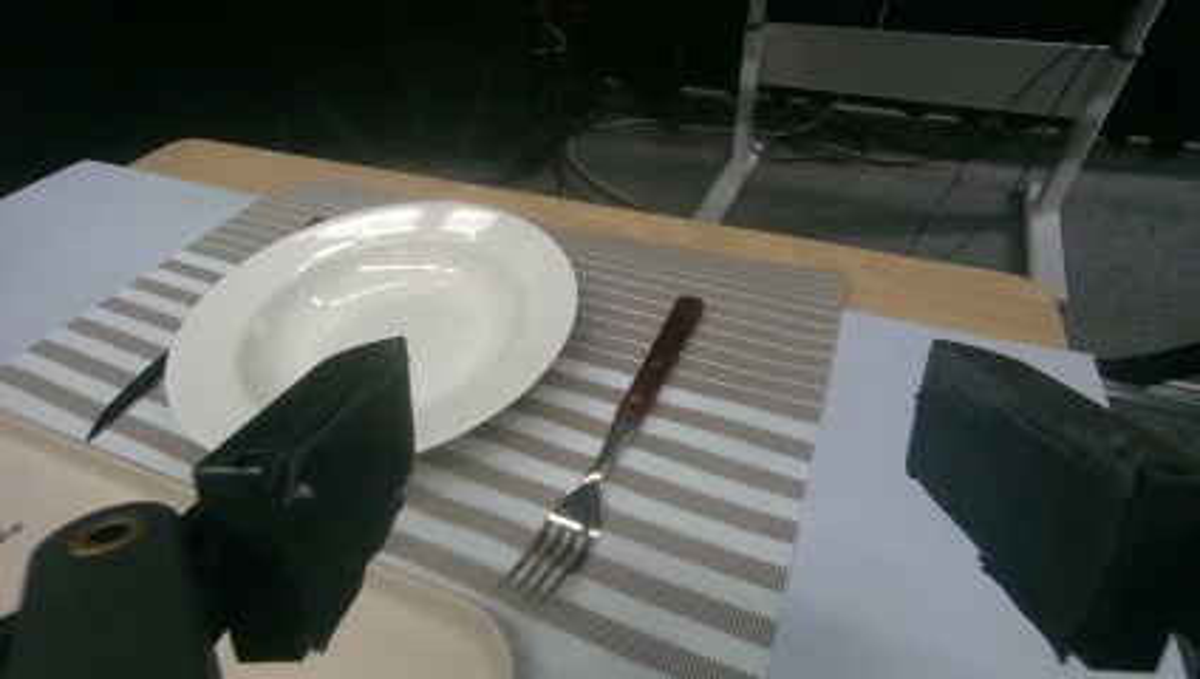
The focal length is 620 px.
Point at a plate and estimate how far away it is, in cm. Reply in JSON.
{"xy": [442, 275], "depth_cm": 38.5}
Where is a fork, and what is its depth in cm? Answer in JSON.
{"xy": [561, 547], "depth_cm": 26.2}
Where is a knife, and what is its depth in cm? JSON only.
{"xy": [148, 380], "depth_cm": 34.6}
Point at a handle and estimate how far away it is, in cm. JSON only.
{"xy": [689, 306], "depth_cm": 36.0}
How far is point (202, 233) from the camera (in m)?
0.463
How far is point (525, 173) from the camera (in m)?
1.784
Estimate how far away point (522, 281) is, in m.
0.356
